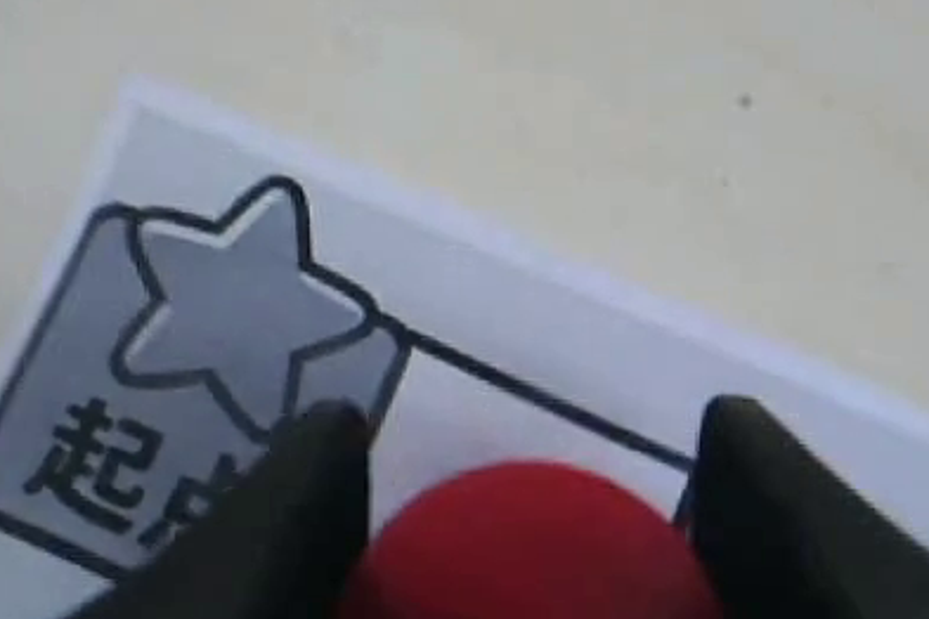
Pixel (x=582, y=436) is 0.0 cm above the table.
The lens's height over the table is 17.7 cm.
